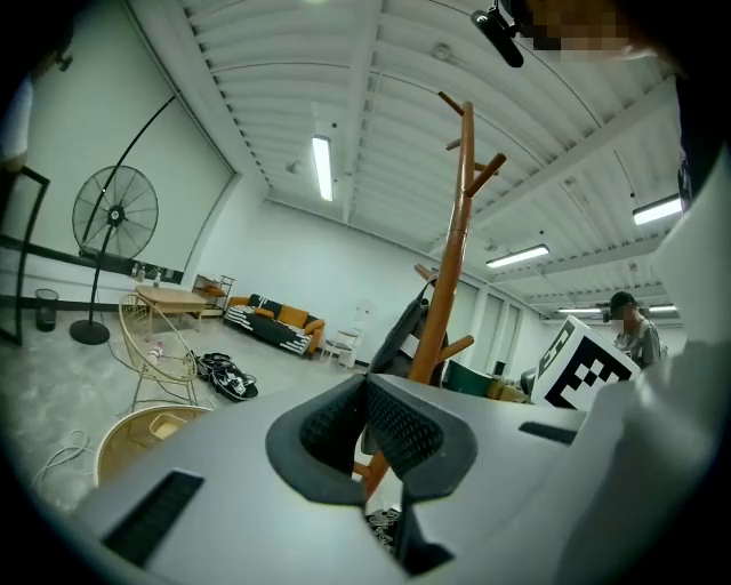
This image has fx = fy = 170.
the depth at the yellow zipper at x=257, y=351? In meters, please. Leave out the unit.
Not in view

distance from camera to pixel x=302, y=345? In meters, please. Leave out the unit.
3.11

Is there a rack in view? Write 1 for yes and 0 for no.
1

